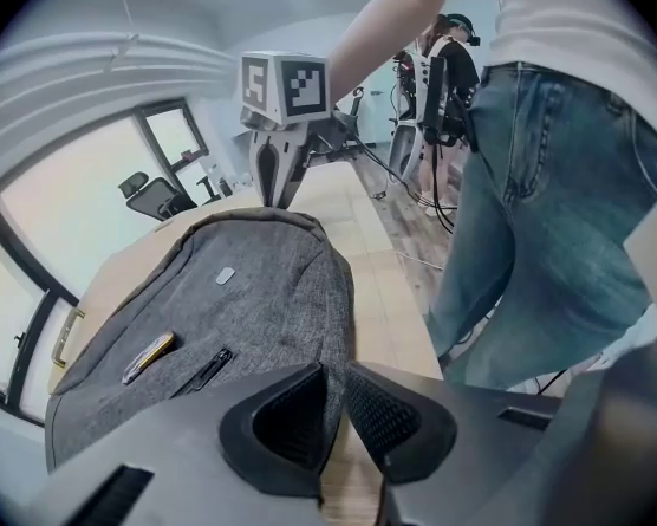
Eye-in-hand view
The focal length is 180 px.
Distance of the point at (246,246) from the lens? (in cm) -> The z-distance from the camera to the point at (246,246) is 21.0 centimeters.
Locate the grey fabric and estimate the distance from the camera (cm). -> (231,292), 17.2 centimeters
